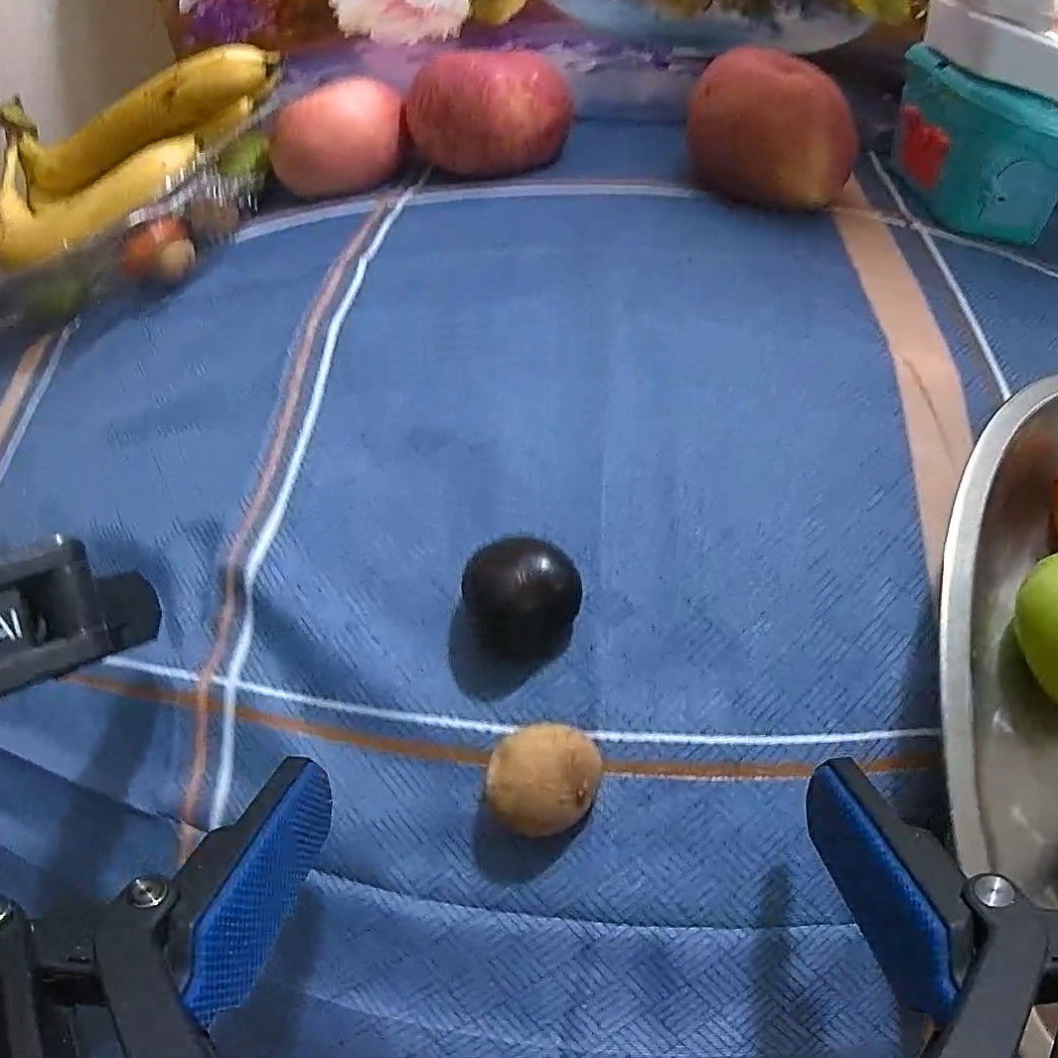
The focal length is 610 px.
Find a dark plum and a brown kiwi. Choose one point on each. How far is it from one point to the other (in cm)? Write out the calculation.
Dark plum: pixel (521, 596), depth ≈ 13.6 cm
Brown kiwi: pixel (545, 779), depth ≈ 12.1 cm
Difference across the image ≈ 3.8 cm
Depth difference = 13.6 − 12.1 = 1.5 cm
Total distance = √(difference across the image² + depth difference²) = √(3.8² + 1.5²) = 4.1 cm
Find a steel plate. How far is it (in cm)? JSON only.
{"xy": [1005, 467], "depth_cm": 12.9}
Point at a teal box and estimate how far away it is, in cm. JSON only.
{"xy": [983, 160], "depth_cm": 16.7}
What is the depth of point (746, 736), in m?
0.136
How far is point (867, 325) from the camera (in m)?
0.176
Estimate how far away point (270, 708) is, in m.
0.147
